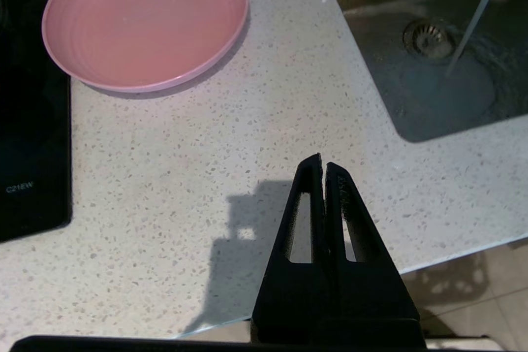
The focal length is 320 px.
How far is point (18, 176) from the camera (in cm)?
27.5
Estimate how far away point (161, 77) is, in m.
0.31
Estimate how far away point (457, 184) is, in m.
0.27
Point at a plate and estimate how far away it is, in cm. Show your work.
Pixel: (142, 41)
Endpoints: (45, 46), (232, 46)
Span in the image = 232 - 45 = 187 px
True span: about 18.0 cm
Distance = focal length * true span / span in the image = 320 * 18.0 / 187 = 30.8 cm
